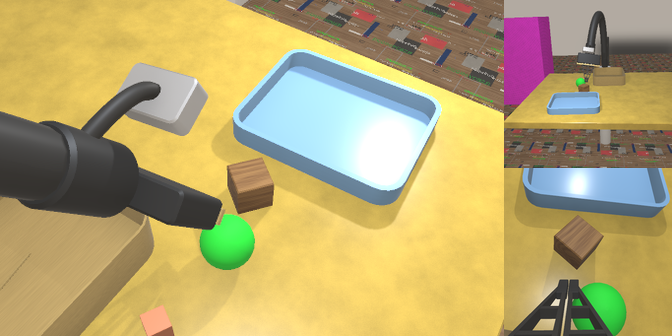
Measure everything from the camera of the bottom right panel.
end effector line-up move for the block: 8 mm to the right, then 37 mm up
TCP advance needed to reach the block: 28 mm
